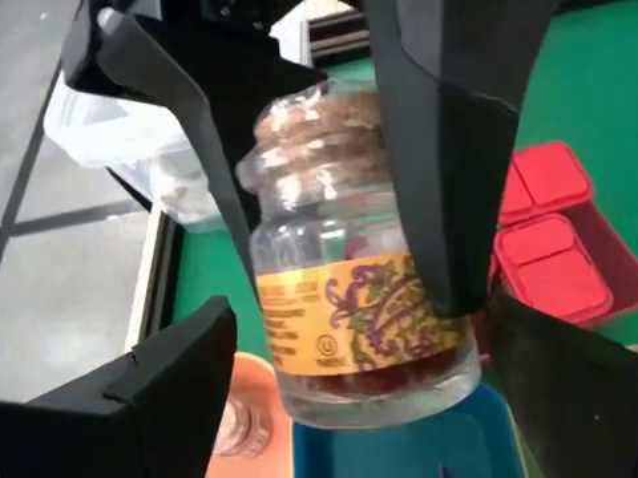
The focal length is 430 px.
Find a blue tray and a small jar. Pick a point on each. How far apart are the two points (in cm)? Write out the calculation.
Blue tray: pixel (463, 438), depth ≈ 30.5 cm
Small jar: pixel (376, 360), depth ≈ 8.7 cm
Difference across the image ≈ 14.6 cm
Depth difference = 30.5 − 8.7 = 21.8 cm
Distance = √(difference across the image² + depth difference²) = √(14.6² + 21.8²) = 26.2 cm
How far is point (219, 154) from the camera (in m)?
0.119
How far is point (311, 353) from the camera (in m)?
0.091
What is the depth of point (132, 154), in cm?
31.6
